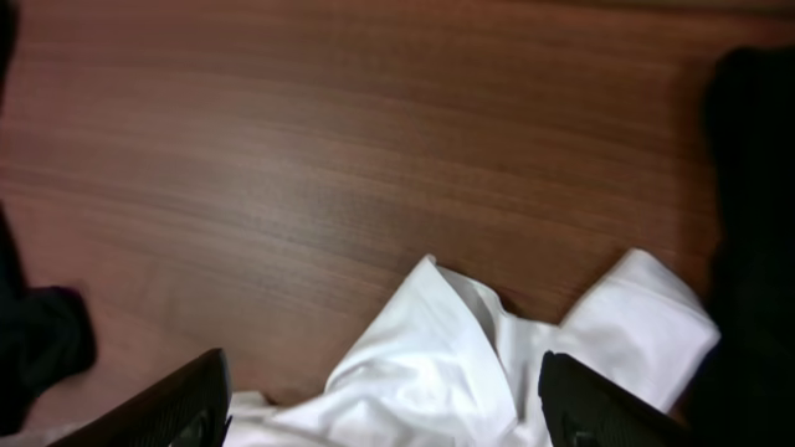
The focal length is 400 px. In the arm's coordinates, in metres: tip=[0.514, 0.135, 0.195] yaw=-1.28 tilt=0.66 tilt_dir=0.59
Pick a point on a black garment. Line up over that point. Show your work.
Black garment: at (740, 411)
Spot straight below the gripper: (456, 326)
Gap right in the picture ~ 0.151 m
Gap up in the picture ~ -0.040 m
Picture right, in the arm's axes = (cos(yaw), sin(yaw)) = (cos(-1.28), sin(-1.28)) = (0.287, -0.958)
Picture up, in the arm's axes = (-sin(yaw), cos(yaw)) = (0.958, 0.287)
Move = gap right * picture right + gap up * picture up = 0.151 * (0.287, -0.958) + (-0.040) * (0.958, 0.287) = (0.005, -0.156) m
New position = tip + move = (0.514, 0.135) + (0.005, -0.156) = (0.519, -0.021) m
Distance to move = sqrt(0.005**2 + (-0.156)**2) = 0.156 m
Already lined up (within 0.02 m)? 0.156 >= 0.02, so no
